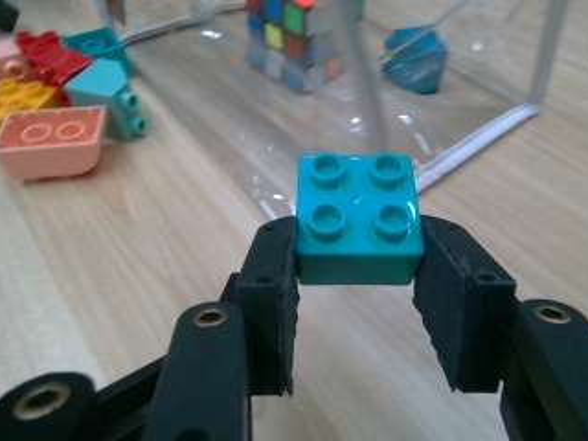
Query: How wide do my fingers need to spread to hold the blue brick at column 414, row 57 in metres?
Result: 0.042 metres
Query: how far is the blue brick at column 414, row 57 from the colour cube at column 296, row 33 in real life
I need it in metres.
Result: 0.086 metres
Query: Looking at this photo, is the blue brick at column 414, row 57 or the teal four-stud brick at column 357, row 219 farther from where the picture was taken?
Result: the blue brick
